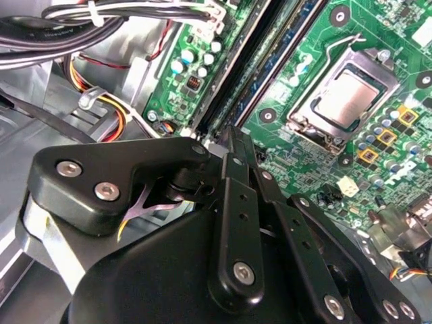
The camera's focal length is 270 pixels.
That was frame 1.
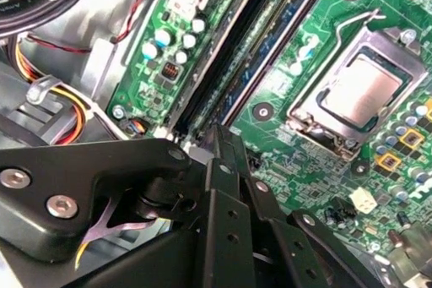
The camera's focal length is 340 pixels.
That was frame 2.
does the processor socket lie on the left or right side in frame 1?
right

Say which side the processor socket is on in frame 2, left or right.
right

